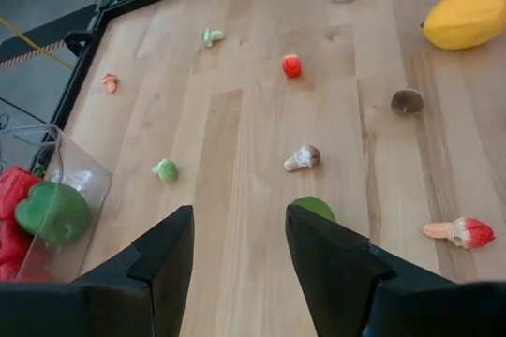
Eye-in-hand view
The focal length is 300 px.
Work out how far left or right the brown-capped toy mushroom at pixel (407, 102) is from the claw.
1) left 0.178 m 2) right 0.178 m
2) right 0.178 m

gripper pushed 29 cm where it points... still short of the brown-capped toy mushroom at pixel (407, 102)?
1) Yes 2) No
2) No

